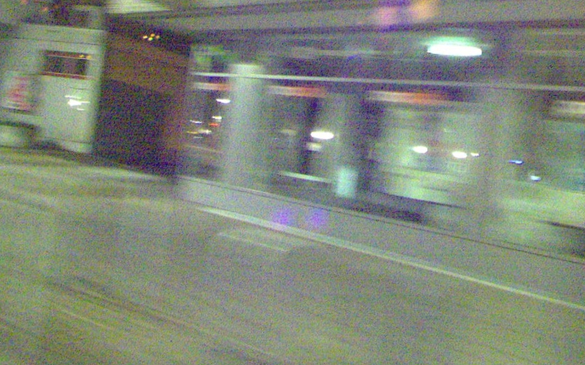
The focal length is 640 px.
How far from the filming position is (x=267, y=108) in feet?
35.6

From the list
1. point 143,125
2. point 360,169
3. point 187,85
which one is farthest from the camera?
point 187,85

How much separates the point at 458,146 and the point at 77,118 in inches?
490

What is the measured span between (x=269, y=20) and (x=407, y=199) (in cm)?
324

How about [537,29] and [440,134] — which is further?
[440,134]

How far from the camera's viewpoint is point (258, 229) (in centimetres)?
913

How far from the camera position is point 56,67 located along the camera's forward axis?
18.5m

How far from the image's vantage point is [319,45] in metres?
11.0

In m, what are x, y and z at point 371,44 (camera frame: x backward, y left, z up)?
(-10.22, -1.28, 2.14)

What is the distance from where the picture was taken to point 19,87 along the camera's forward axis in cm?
1834

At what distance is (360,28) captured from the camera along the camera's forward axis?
8997 mm

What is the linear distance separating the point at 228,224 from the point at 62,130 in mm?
10494

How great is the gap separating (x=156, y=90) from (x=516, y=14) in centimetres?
1456

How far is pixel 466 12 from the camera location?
23.9 feet

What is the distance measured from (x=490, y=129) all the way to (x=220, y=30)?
5.30m

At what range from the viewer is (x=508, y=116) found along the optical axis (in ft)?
24.4

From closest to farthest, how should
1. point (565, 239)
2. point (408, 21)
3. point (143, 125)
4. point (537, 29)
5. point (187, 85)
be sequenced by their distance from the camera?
1. point (537, 29)
2. point (408, 21)
3. point (565, 239)
4. point (143, 125)
5. point (187, 85)

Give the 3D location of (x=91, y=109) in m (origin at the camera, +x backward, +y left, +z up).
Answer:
(-17.73, 5.42, 1.92)

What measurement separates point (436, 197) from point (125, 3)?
591cm

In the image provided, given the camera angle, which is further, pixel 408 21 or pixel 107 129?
pixel 107 129

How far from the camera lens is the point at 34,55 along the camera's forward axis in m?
18.5

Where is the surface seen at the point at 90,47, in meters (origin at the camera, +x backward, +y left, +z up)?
(-17.75, 5.51, 3.58)

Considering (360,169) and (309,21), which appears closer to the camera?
(309,21)
